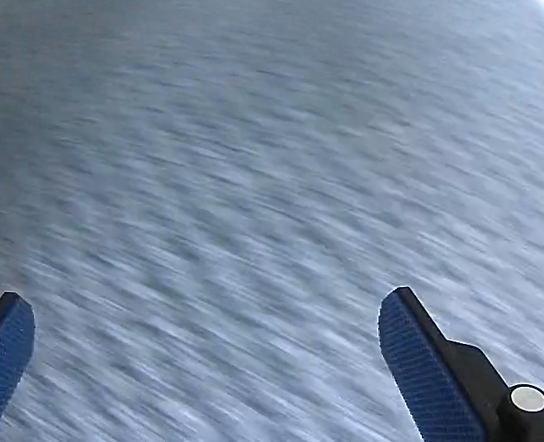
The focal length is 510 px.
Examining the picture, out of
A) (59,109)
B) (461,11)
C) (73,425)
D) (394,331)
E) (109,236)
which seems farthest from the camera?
(461,11)

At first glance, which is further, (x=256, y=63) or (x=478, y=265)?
(x=256, y=63)

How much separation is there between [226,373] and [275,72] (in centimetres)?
22.8

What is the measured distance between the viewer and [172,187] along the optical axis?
1.040ft

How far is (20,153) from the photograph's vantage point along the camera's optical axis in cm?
32.5

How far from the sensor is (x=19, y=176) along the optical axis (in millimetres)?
315

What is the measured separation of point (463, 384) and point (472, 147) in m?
0.297

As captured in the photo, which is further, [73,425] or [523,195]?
[523,195]

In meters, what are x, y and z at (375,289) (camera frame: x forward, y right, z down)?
(0.287, 0.060, 0.040)

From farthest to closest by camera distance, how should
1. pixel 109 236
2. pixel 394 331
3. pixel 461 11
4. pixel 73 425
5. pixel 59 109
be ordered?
pixel 461 11 > pixel 59 109 > pixel 109 236 > pixel 73 425 > pixel 394 331

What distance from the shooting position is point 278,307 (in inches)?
10.99

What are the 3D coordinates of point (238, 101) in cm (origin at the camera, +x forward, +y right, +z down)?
(35.9, -2.3, -8.6)

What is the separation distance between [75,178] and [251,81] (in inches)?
5.85

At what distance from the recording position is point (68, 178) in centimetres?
31.6

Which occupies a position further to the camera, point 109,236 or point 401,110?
point 401,110

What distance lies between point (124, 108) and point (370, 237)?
19.5cm

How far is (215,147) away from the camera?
33.6cm

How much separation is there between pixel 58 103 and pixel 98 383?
0.707 ft

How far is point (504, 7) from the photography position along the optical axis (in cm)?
45.2

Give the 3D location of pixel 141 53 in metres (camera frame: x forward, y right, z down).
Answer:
(0.385, -0.104, -0.135)

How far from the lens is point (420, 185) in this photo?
328mm

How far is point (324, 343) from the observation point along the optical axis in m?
0.270

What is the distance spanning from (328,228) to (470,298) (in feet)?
0.320
